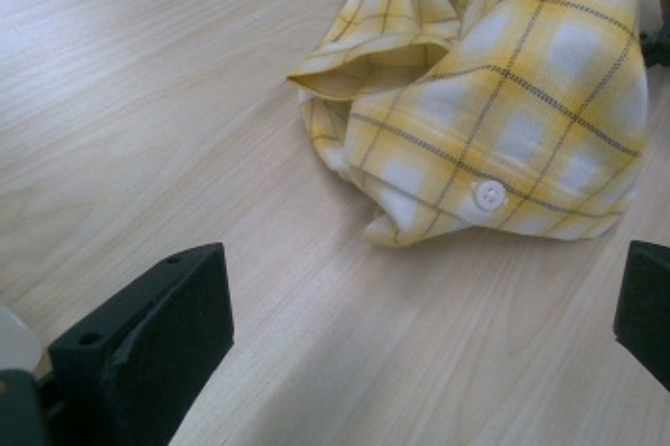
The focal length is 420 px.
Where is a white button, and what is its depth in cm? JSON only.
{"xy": [488, 195], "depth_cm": 14.1}
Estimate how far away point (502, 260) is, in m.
0.184
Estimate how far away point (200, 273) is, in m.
0.080
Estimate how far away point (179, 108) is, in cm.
19.5
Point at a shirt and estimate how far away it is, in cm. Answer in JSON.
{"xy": [492, 116], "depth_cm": 13.0}
